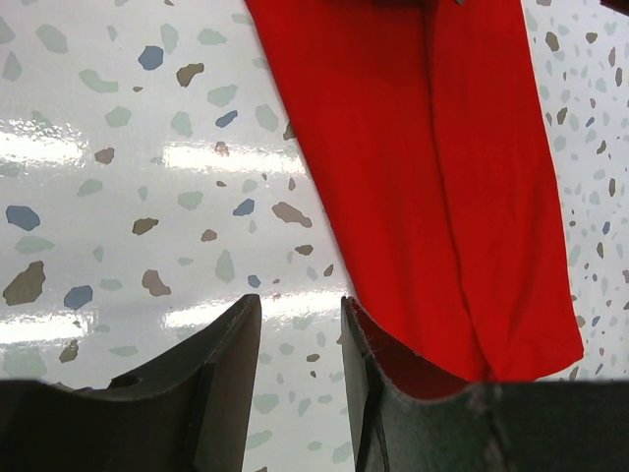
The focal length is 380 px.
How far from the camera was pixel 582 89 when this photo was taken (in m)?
0.389

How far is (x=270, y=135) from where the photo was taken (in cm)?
25.6

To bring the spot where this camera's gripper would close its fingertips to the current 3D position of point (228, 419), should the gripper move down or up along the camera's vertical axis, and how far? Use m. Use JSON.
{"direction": "down", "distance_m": 0.019}

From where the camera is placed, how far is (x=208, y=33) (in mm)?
236

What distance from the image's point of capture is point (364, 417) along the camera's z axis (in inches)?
3.08

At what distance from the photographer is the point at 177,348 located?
92mm

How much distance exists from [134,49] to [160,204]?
90 mm

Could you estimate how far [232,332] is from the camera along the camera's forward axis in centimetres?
10.2

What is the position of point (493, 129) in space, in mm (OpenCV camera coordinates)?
(152, -96, 334)

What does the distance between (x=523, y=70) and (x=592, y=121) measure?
0.394ft

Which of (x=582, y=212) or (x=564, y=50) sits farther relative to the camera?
(x=582, y=212)

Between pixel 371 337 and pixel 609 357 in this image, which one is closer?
pixel 371 337

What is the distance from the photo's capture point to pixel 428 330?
0.315 meters

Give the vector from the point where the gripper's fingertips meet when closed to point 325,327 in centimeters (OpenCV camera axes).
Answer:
(1.2, 4.1, 13.5)

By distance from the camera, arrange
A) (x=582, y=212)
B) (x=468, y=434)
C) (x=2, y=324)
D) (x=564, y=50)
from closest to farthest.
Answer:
(x=468, y=434)
(x=2, y=324)
(x=564, y=50)
(x=582, y=212)

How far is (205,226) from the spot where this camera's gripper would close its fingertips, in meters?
0.119

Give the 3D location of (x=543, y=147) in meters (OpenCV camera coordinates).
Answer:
(0.209, -0.087, 0.357)

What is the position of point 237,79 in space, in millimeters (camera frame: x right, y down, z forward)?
(-54, -103, 245)

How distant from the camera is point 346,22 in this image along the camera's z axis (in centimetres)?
26.9

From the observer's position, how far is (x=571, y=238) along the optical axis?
397 mm

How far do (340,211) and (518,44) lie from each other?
23.1 cm

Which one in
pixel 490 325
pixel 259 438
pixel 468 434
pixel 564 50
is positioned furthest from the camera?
pixel 564 50

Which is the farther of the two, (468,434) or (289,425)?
(289,425)

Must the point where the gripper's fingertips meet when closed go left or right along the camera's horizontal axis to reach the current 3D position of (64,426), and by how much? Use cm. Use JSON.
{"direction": "left", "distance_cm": 1.7}

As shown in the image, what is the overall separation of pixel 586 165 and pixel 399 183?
0.247 metres

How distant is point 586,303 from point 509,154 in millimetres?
202

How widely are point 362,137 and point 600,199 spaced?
30.7cm
